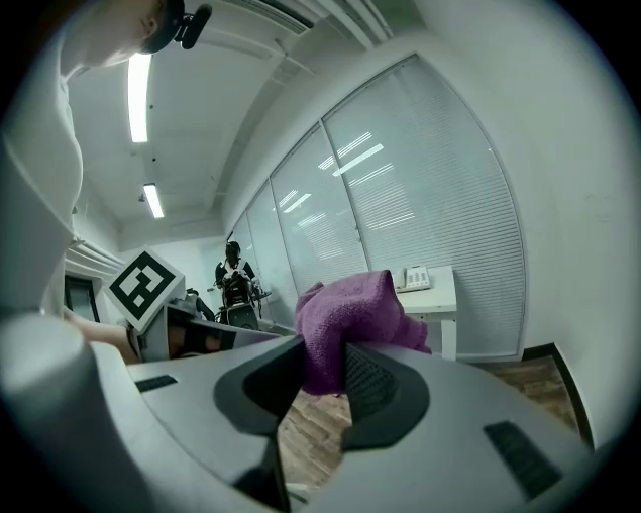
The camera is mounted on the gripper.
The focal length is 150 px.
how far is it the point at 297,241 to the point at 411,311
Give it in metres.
1.54 m
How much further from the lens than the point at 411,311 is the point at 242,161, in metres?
2.18 m
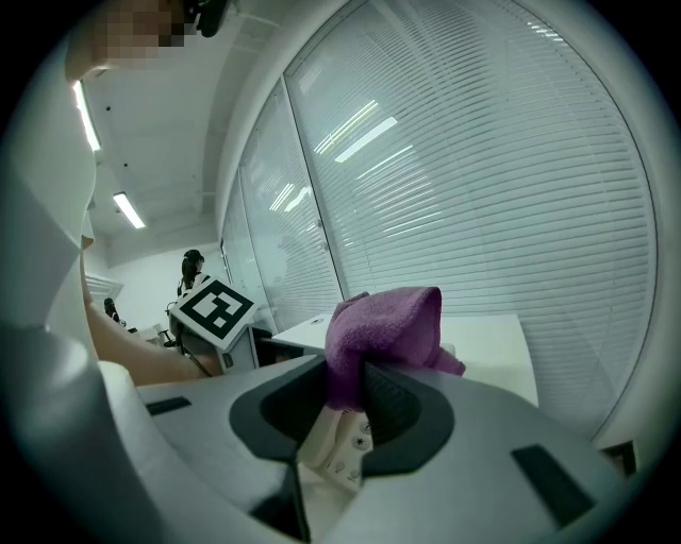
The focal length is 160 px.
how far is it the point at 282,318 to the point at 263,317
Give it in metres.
0.72 m
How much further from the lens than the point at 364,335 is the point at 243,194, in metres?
1.38 m
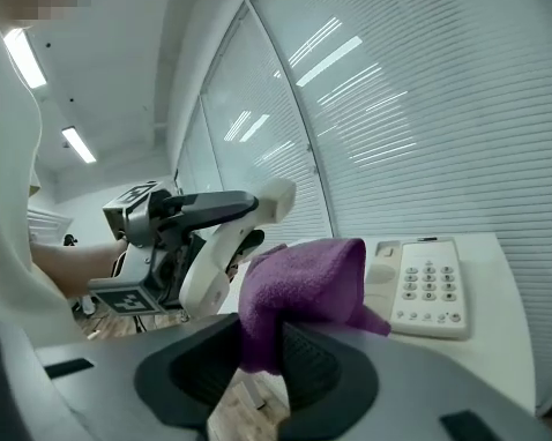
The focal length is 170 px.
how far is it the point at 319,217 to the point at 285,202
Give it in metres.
0.66 m
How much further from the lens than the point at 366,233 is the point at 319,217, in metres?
0.15 m
